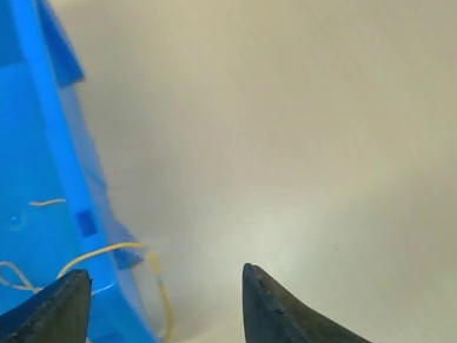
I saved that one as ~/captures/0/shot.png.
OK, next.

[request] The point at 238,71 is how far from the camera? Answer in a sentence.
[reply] Judging by eye, the point at 238,71 is 344 mm from the camera.
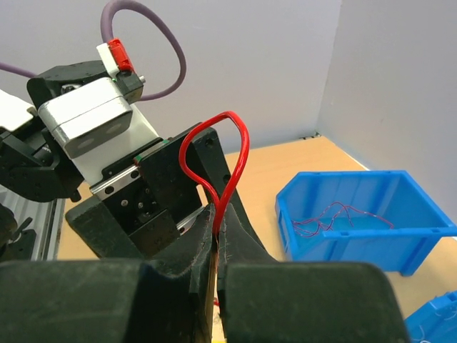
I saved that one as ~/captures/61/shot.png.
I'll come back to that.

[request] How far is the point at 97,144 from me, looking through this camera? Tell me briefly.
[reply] The depth at the point at 97,144 is 175 mm.
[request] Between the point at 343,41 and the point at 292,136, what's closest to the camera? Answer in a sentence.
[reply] Comparing the point at 343,41 with the point at 292,136, the nearer to the camera is the point at 343,41.
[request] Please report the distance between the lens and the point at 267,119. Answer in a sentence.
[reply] In this image, the depth of the point at 267,119 is roughly 797 mm.
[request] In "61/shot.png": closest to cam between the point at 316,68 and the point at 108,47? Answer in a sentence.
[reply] For the point at 316,68 versus the point at 108,47, closer to the camera is the point at 108,47.
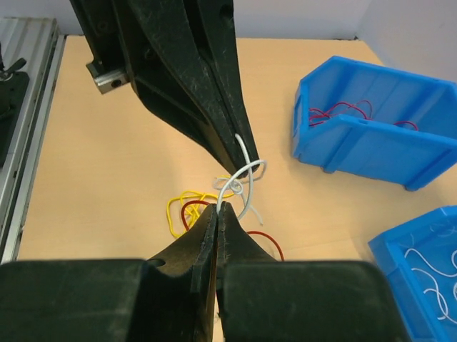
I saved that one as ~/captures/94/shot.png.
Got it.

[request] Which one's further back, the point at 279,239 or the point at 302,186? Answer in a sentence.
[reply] Of the two, the point at 279,239 and the point at 302,186, the farther is the point at 302,186.
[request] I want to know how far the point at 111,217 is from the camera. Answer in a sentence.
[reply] The point at 111,217 appears at a camera distance of 356 mm.
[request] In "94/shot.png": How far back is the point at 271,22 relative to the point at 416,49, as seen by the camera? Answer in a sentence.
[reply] The extra depth of the point at 271,22 over the point at 416,49 is 94 mm.
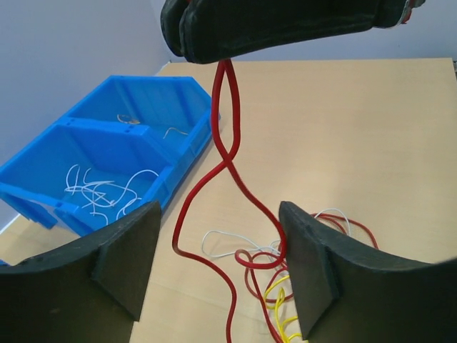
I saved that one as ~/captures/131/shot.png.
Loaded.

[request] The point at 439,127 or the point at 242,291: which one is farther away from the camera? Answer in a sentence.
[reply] Of the point at 439,127 and the point at 242,291, the one sitting further away is the point at 439,127.
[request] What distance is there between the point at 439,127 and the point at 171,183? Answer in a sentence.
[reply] From the point at 439,127 to the point at 171,183 it is 440 mm.
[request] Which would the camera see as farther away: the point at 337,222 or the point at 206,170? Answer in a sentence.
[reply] Between the point at 337,222 and the point at 206,170, the object deeper in the scene is the point at 206,170.
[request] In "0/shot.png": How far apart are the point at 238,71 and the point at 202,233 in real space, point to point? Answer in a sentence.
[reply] The Euclidean distance from the point at 238,71 to the point at 202,233 measures 121 mm.
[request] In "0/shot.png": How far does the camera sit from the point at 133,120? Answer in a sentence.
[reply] The estimated depth of the point at 133,120 from the camera is 330 mm.
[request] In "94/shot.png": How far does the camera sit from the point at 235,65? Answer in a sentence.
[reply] The point at 235,65 lies at roughly 137 mm from the camera.
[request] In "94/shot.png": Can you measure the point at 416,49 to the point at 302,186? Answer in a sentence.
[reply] The distance separating the point at 416,49 and the point at 302,186 is roughly 438 mm.
